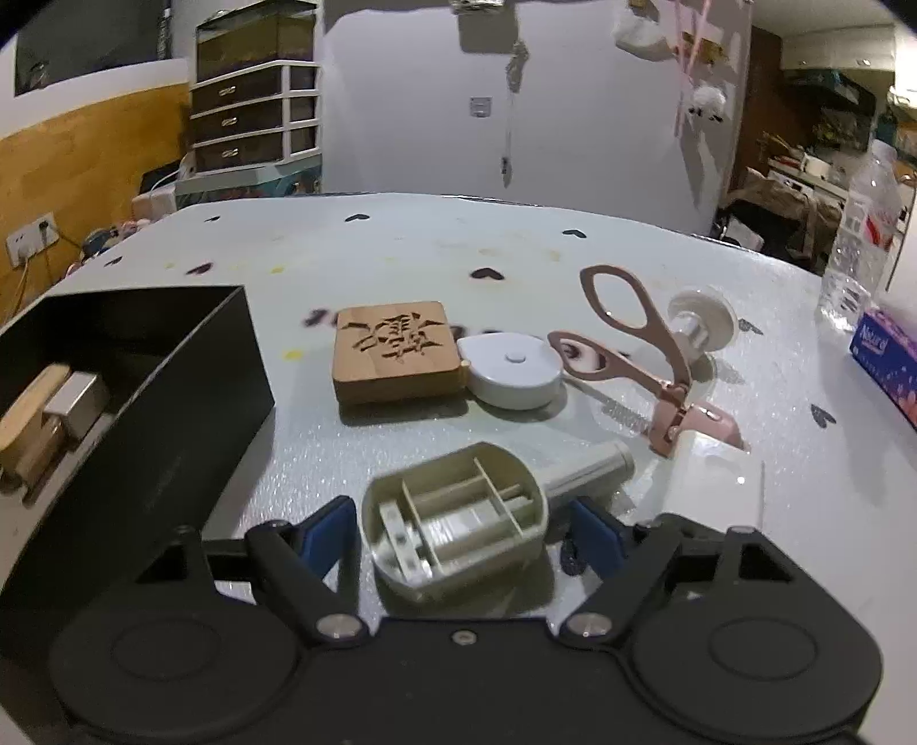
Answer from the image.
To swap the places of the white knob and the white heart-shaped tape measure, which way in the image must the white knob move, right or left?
left

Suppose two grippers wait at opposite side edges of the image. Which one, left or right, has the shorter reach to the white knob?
right

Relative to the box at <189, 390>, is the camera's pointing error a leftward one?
no

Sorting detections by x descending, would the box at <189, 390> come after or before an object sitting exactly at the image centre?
after

